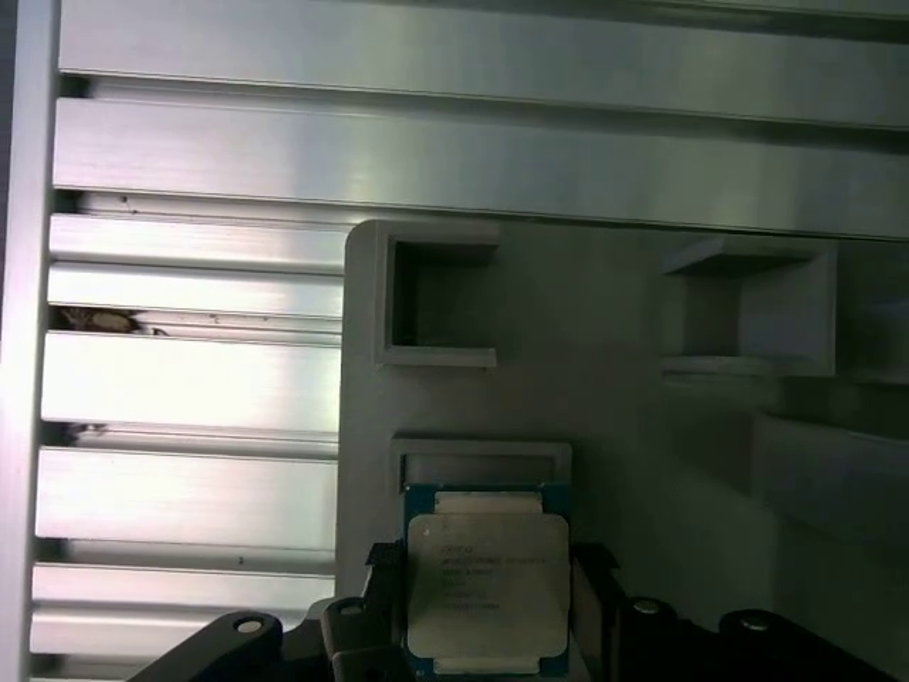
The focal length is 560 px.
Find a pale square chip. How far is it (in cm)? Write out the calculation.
Position in the image: (487, 610)
Edges: (412, 592), (568, 592)
Size in pixels = 568 − 412 = 156 px
Real size ≈ 3.9 cm
Depth = focal length × real size / size in pixels = 560 × 3.9 / 156 = 14.0 cm
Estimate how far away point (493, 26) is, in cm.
19.4
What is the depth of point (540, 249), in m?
0.188
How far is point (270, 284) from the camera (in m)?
0.192
